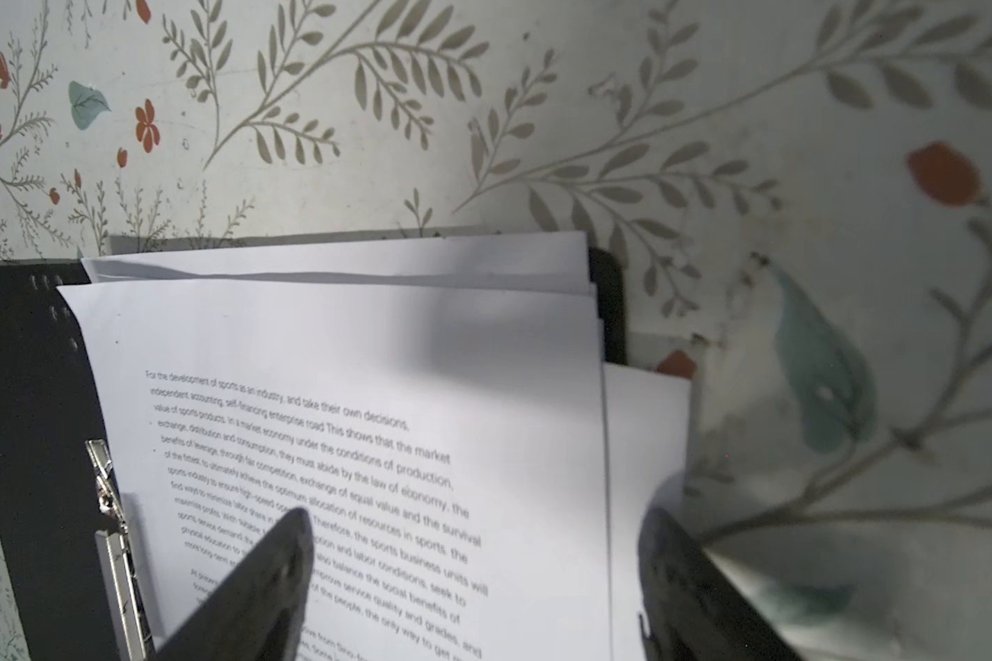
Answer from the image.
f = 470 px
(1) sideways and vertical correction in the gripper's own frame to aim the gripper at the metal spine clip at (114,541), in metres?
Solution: 0.148 metres left / 0.093 metres down
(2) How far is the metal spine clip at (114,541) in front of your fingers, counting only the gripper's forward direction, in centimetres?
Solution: 6.4 centimetres
